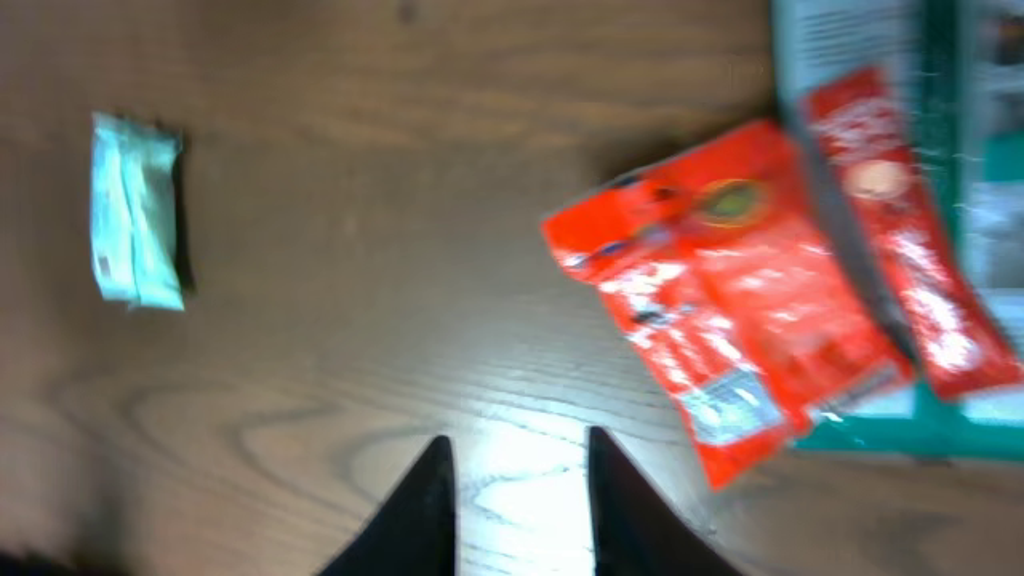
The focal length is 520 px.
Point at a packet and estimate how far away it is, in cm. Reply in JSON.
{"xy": [968, 357], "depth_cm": 22.8}
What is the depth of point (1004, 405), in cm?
23.2
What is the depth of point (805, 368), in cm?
23.5
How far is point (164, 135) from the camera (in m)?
0.387
